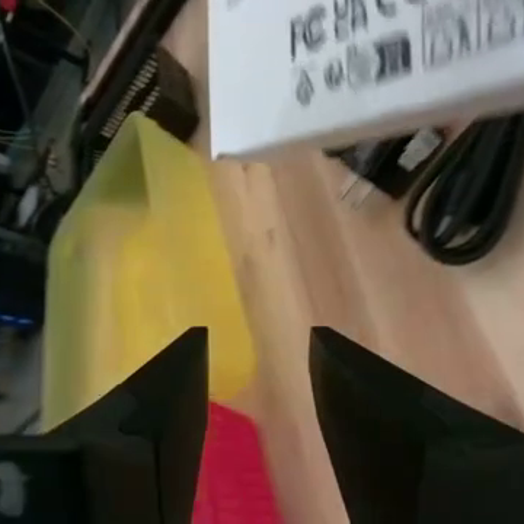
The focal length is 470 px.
**Find the gripper displacement, left-right and up-down in the camera view, that aligns it with the box at [338, 72]. Measure in centimeters.**
Right: 1.2cm and up: 6.0cm.

**What's the depth to the box at [338, 72]? Measure in centimeters.**
8.7cm.

